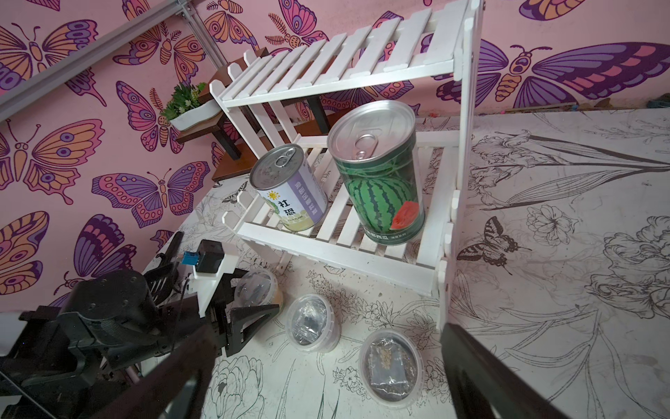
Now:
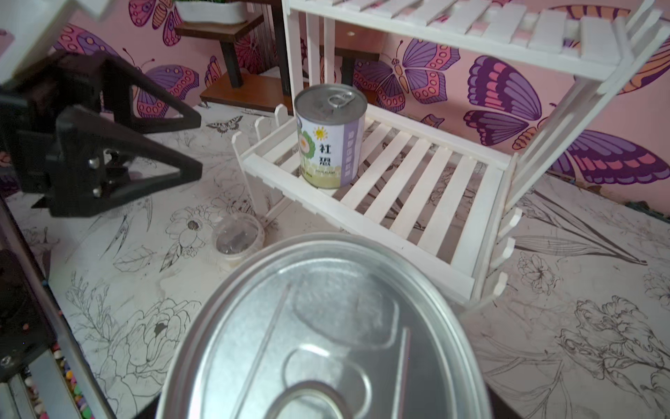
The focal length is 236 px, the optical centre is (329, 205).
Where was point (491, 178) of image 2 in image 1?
[448, 158]
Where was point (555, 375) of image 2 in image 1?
[593, 328]
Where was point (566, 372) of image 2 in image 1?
[606, 321]
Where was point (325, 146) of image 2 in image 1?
[282, 202]
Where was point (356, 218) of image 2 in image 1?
[329, 248]
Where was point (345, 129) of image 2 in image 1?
[290, 183]
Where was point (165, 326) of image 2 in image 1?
[225, 384]
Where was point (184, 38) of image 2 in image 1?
[186, 143]
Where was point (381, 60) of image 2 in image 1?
hidden
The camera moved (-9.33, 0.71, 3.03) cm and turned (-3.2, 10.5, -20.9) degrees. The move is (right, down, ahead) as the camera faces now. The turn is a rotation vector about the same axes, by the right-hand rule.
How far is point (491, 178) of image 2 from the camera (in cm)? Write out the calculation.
Same point in image 1: (448, 158)
Lens distortion: small
With the camera's turn undone = (448, 158) rotated by (3.2, -10.5, 20.9) degrees = (410, 184)
Disparity in x = 410 − 491 = -81 px
Pixels from centre = 410 − 329 = 81 px
Depth = (focal length × move right − pixels from centre × move ahead) ÷ disparity = (236 × (-9.33) − 81 × 3.03) ÷ (-81) = (-2201.88 − 245.43) ÷ (-81) = -2447.31 ÷ (-81) = 30.2 cm
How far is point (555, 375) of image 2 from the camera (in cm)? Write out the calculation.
Same point in image 1: (593, 328)
Lens distortion: small, but non-square pixels can throw off triangulation
Estimated depth ≈ 28.2 cm
